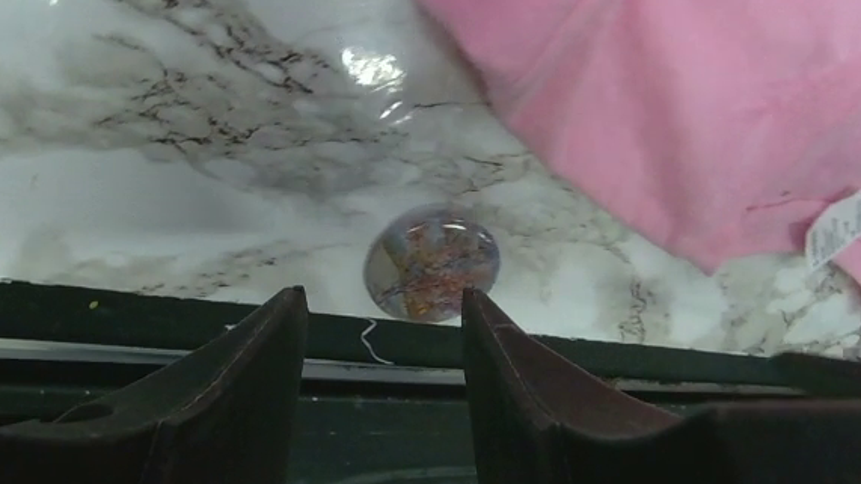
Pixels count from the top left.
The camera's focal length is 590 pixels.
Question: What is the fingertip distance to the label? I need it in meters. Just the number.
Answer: 0.216

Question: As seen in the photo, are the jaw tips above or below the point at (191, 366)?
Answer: above

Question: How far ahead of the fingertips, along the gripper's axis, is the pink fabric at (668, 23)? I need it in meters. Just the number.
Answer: 0.070

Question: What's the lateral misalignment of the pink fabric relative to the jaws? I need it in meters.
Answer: right by 0.081

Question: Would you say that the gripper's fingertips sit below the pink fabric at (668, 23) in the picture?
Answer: yes

